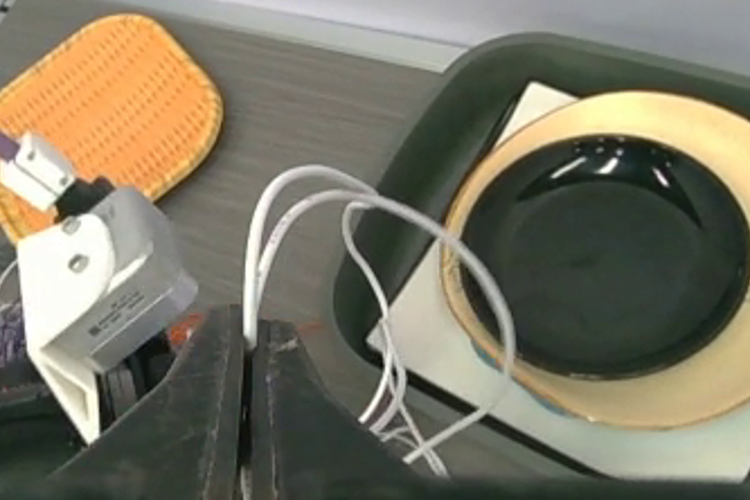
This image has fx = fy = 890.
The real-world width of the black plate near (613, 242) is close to 12.9 cm.
